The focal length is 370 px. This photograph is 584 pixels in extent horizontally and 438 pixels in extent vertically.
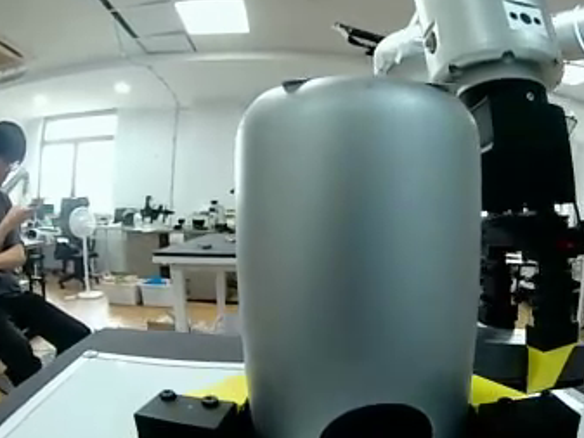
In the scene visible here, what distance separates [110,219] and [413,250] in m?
5.602

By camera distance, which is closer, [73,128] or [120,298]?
[120,298]

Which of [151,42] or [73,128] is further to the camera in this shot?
[73,128]

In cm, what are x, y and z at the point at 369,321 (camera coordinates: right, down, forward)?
(1.4, 1.9, 6.5)

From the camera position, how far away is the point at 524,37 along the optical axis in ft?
0.516

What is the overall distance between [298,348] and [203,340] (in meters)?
0.492

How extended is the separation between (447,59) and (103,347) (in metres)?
0.532

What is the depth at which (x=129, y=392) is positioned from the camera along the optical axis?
333mm

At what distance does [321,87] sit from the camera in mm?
70

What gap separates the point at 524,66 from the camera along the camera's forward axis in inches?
6.52

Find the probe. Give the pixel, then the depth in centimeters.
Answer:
[357,354], 6.6 centimeters

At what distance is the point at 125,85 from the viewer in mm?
4134

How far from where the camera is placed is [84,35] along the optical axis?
284.9 cm

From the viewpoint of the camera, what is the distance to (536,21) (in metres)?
0.158

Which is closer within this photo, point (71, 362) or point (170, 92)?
point (71, 362)

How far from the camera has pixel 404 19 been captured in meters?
2.731

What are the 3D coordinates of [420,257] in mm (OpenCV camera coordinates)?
(24, 7, 66)

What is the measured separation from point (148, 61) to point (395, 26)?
2.562 metres
